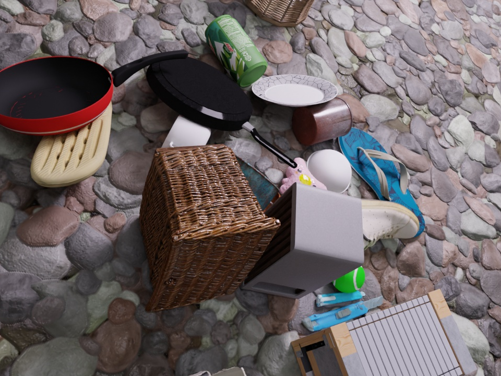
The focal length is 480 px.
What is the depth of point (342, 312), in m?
0.915
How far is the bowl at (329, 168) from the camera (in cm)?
104.9
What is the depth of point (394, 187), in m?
1.057
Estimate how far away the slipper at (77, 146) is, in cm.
83.5
